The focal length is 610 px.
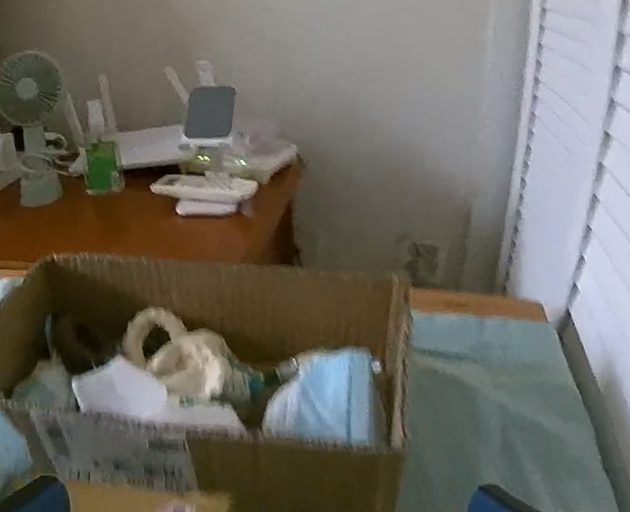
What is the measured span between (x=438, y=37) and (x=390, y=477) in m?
0.771

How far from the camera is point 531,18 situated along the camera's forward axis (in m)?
0.800

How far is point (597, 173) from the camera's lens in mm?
428

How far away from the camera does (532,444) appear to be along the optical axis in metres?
0.319

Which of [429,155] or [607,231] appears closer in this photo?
[607,231]

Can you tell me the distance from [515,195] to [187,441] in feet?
2.494

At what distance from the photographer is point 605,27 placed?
1.303 feet

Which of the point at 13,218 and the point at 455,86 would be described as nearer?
the point at 13,218

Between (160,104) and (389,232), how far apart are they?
1.408ft

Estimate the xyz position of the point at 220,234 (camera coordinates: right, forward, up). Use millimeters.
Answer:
(-108, 706, 26)

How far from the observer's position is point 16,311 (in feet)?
1.094

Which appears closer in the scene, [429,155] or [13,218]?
[13,218]

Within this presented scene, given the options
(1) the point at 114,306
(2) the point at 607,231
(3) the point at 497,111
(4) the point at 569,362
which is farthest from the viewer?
(3) the point at 497,111

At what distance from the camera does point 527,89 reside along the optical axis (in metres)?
0.837

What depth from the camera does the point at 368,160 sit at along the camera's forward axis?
0.975 m

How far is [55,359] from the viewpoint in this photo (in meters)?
0.337

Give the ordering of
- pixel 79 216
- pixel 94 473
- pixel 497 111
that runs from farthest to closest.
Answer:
pixel 497 111, pixel 79 216, pixel 94 473

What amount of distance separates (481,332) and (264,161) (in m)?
0.503

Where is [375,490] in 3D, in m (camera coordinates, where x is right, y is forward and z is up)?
(0.027, 0.248, -0.098)

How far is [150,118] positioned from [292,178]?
27.6cm

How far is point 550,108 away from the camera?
73.0cm

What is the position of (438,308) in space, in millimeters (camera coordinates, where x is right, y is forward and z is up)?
(92, 456, -38)

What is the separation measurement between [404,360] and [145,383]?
0.119 meters
